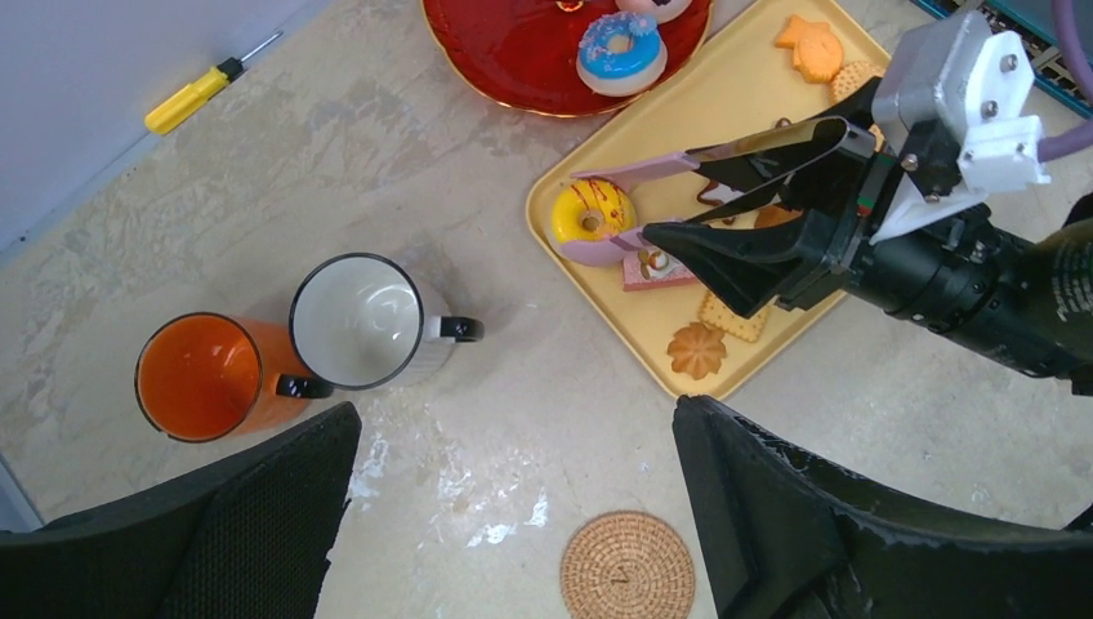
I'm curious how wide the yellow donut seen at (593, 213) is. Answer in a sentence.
It measures about 6.0 centimetres.

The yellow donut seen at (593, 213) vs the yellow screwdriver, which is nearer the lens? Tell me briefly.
The yellow donut, by the look of it.

